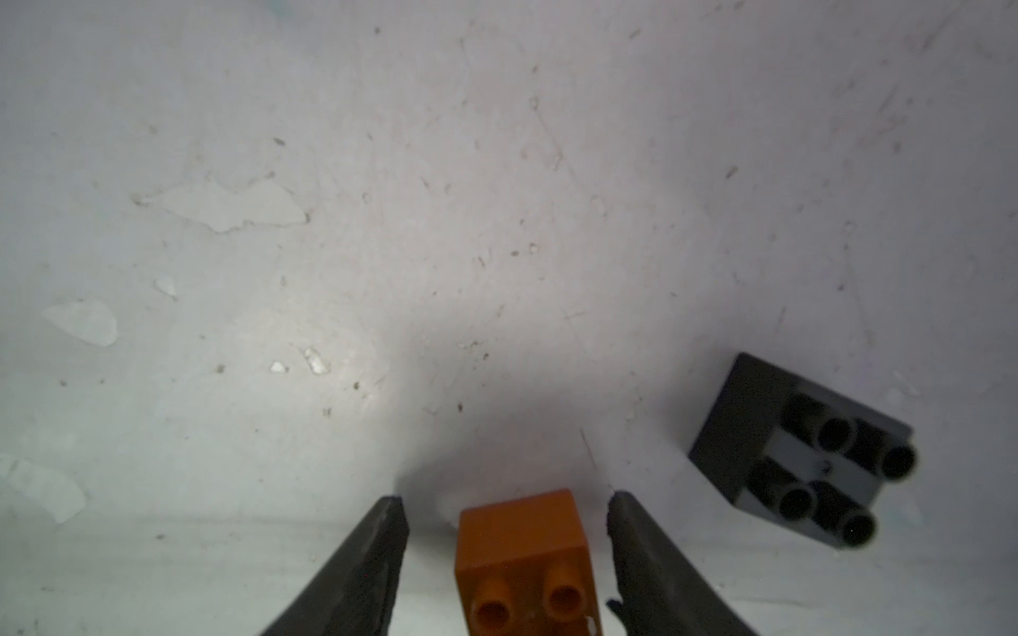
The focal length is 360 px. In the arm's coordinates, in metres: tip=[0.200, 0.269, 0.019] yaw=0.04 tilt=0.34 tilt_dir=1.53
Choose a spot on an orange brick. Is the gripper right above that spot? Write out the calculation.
Orange brick: pixel (523, 549)
Spot straight below the gripper: (504, 514)
Offset right in the picture ≈ 0.004 m
Offset up in the picture ≈ 0.000 m
Picture right, in the arm's axes = (cos(yaw), sin(yaw)) = (cos(0.04), sin(0.04)) = (0.999, 0.040)
Picture up, in the arm's axes = (-sin(yaw), cos(yaw)) = (-0.040, 0.999)
Move = offset right · picture right + offset up · picture up = 0.004 · (0.999, 0.040) + 0.000 · (-0.040, 0.999) = (0.004, 0.000) m
Target = tip + move = (0.200, 0.269) + (0.004, 0.000) = (0.204, 0.269) m
Distance to move = √(0.004² + 0.000²) = 0.004 m
Lined up (within 0.02 m)? 0.004 < 0.02, so yes
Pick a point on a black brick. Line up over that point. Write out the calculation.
Black brick: pixel (793, 451)
Spot straight below the gripper: (504, 514)
Offset right in the picture ≈ 0.064 m
Offset up in the picture ≈ 0.023 m
Picture right, in the arm's axes = (cos(yaw), sin(yaw)) = (cos(0.04), sin(0.04)) = (0.999, 0.040)
Picture up, in the arm's axes = (-sin(yaw), cos(yaw)) = (-0.040, 0.999)
Move = offset right · picture right + offset up · picture up = 0.064 · (0.999, 0.040) + 0.023 · (-0.040, 0.999) = (0.063, 0.026) m
Target = tip + move = (0.200, 0.269) + (0.063, 0.026) = (0.263, 0.295) m
Distance to move = √(0.063² + 0.026²) = 0.068 m
Already lined up (within 0.02 m)? 0.068 ≥ 0.02, so no
